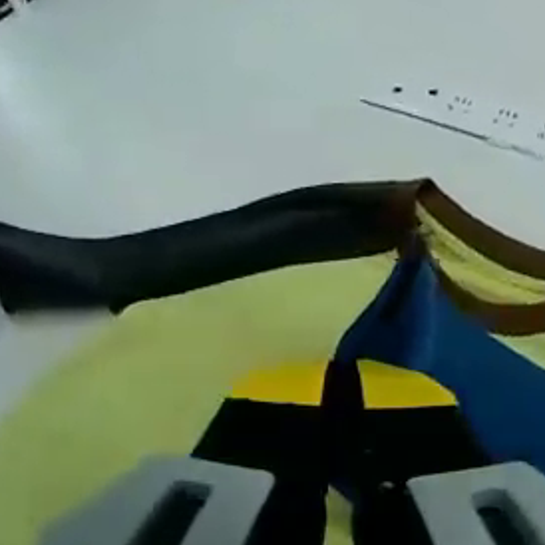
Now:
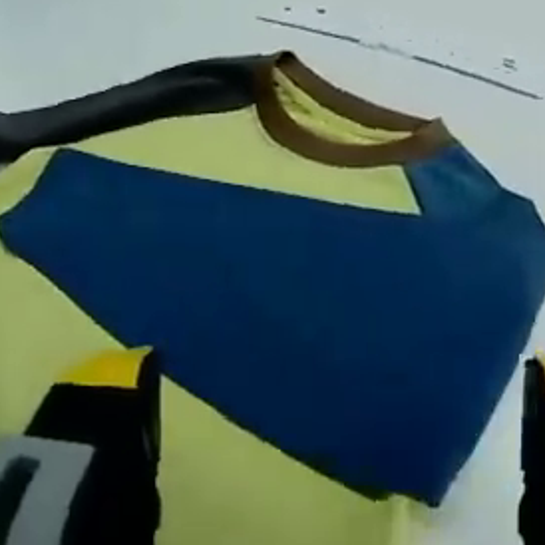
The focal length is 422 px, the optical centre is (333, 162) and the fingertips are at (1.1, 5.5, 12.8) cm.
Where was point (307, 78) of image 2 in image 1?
[452, 214]
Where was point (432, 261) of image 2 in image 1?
out of view
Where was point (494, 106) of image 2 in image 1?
out of view
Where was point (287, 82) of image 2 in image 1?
[430, 220]
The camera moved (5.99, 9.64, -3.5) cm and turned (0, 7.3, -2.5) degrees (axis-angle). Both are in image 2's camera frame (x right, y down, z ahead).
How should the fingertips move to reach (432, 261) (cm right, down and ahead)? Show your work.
Same point in image 1: out of view, so can't triangulate
Depth ≈ 20.0 cm
Right of the camera ≈ 4.9 cm
Down from the camera ≈ 4.9 cm
From the fingertips = (right, down, depth) - fingertips = (4.9, 4.9, 20.0) - (1.1, 5.5, 12.8) = (3.8, -0.6, 7.2) cm
Between the fingers? no
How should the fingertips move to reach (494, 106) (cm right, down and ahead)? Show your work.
Same point in image 1: out of view, so can't triangulate
Depth ≈ 30.7 cm
Right of the camera ≈ 12.4 cm
Down from the camera ≈ -4.3 cm
From the fingertips = (right, down, depth) - fingertips = (12.4, -4.3, 30.7) - (1.1, 5.5, 12.8) = (11.3, -9.8, 17.9) cm
Between the fingers? no
